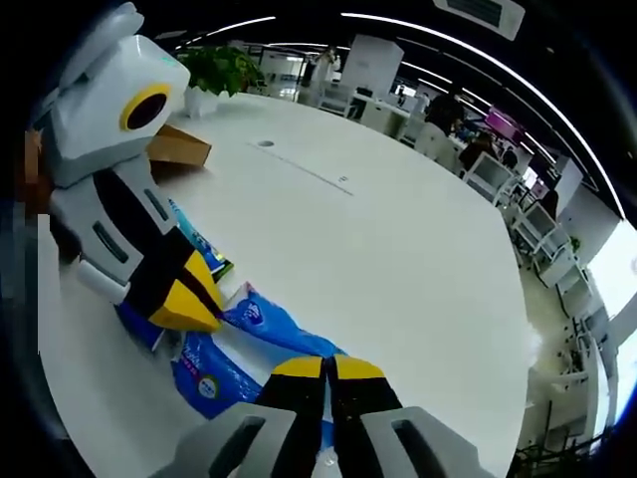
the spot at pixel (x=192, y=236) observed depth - 17.2 cm.
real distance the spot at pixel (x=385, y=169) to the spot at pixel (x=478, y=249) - 29.6 cm.
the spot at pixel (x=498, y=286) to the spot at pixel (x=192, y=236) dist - 48.9 cm.
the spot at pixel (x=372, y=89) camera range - 386.1 cm.
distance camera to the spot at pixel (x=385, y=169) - 49.0 cm.
